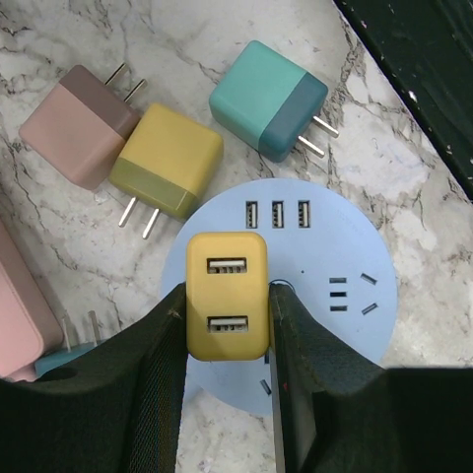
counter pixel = <461, 296>
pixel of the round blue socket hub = <333, 245>
